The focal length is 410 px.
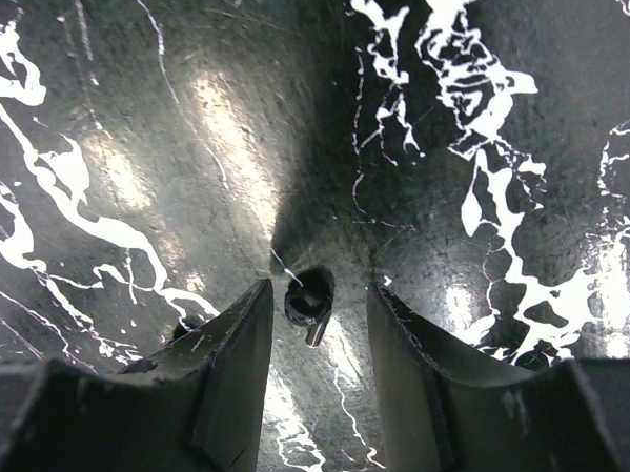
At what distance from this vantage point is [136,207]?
14.9 centimetres

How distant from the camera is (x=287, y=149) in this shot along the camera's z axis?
0.131 metres

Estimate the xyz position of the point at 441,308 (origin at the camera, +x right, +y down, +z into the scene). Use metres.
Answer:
(0.049, 0.028, 0.158)

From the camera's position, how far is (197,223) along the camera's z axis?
15.0 cm

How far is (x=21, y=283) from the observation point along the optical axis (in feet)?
0.579

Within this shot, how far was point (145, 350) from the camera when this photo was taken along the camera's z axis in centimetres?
19.0

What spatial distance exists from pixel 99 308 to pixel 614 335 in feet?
0.691

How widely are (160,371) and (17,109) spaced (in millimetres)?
114

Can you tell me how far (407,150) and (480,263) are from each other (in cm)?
5.0

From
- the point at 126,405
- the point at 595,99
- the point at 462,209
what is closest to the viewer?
the point at 126,405

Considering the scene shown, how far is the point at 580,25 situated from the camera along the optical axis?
10.4cm

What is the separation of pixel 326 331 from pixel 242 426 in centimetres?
7.7

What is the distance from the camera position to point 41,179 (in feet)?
0.483

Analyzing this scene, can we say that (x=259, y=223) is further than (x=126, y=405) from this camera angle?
Yes

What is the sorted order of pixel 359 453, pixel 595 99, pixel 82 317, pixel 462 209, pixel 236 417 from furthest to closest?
pixel 359 453 → pixel 82 317 → pixel 462 209 → pixel 595 99 → pixel 236 417

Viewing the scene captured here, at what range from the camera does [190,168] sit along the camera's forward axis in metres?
0.138

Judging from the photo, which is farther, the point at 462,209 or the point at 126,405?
the point at 462,209

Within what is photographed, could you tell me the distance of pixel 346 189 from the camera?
13.6cm

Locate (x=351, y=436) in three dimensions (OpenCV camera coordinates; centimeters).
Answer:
(1.9, 10.2, 20.8)

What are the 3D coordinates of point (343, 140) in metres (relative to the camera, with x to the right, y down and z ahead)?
(0.009, -0.030, 0.127)

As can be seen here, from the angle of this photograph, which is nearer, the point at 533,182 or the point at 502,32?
the point at 502,32

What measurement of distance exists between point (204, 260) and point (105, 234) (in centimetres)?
3.9

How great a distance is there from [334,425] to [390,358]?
0.127 metres
